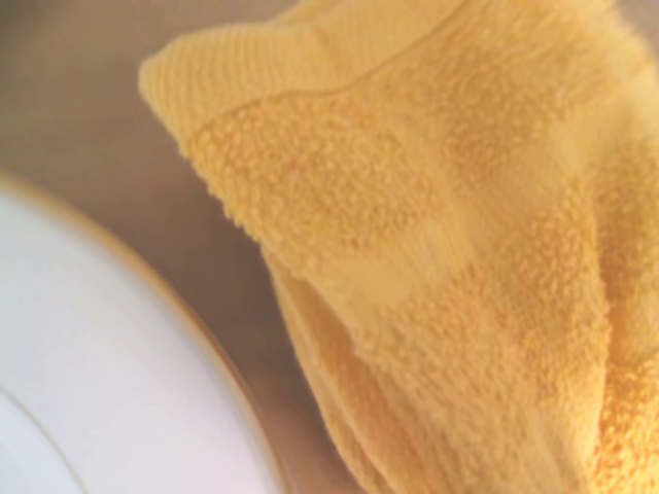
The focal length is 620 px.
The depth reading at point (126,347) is 15.1 centimeters.
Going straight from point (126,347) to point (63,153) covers 5.8 centimeters.
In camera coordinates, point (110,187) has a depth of 16.9 centimeters.
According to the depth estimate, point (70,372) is 15.2 centimeters from the camera.
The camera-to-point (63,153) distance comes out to 17.0 centimeters.
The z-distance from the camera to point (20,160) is 17.0 centimeters.
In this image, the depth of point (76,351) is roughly 15.1 centimeters.
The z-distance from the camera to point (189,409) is 15.0 centimeters.
